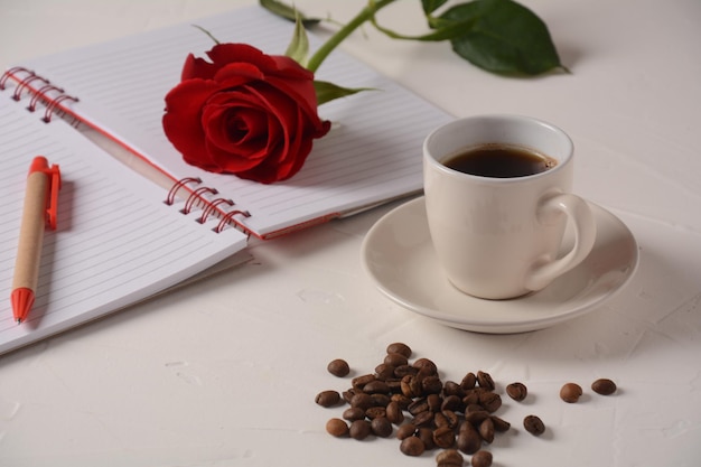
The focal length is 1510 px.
camera-to-white saucer located at (458, 309) distance	0.642 m
farther one between the red rose located at (243, 113) and the white coffee cup located at (504, 209)	the red rose
estimated depth of the pen located at (34, 232)	0.687 m
the spot at (477, 379) observed depth	0.614 m
the spot at (256, 262) distance to camera	0.695 m
